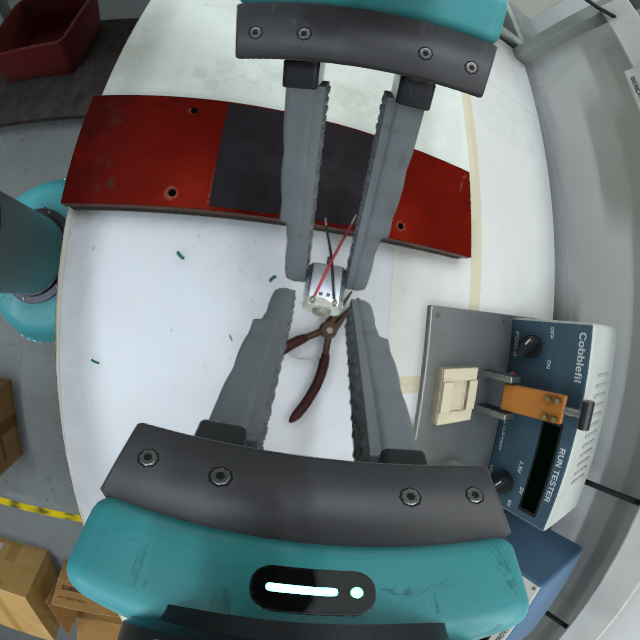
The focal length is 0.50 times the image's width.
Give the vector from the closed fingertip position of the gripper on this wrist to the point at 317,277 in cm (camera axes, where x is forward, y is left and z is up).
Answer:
(-0.6, 0.2, 1.6)

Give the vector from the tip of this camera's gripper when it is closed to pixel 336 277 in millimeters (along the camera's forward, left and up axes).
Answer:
(-5, -8, 16)

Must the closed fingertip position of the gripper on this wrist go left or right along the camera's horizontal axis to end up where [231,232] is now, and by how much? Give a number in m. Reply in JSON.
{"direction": "left", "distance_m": 0.072}

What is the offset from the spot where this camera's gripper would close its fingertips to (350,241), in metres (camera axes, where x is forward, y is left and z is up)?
(0.113, -0.027, 0.065)

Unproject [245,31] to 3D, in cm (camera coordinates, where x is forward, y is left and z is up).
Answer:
(6.7, 2.3, 8.9)

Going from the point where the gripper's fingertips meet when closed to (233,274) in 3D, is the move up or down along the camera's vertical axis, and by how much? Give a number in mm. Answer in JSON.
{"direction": "up", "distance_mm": 30}

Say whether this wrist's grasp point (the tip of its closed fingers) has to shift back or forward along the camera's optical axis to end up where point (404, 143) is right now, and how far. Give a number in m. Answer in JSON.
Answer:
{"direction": "back", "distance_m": 0.066}

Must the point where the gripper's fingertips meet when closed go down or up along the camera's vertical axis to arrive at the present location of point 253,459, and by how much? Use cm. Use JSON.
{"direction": "down", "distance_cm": 3.4}

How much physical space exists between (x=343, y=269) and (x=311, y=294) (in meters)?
0.022

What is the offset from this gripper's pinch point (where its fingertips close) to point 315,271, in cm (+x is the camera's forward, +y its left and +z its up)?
(-0.5, 0.3, 1.9)

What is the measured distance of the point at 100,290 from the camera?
21.1cm

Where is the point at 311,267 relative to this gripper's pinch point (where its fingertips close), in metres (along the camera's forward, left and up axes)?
(-0.004, 0.005, 0.021)

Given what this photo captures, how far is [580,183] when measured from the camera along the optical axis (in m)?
0.372

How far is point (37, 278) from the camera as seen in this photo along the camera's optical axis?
0.390 metres

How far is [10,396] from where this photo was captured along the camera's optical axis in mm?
694

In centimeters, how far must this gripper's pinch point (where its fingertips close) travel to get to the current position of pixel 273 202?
11.0

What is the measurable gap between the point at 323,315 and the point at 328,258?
32 millimetres

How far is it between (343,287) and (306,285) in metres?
0.019

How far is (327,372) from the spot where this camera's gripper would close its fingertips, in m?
0.124

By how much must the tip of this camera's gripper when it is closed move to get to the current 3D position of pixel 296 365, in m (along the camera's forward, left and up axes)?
(0.102, 0.021, -0.045)
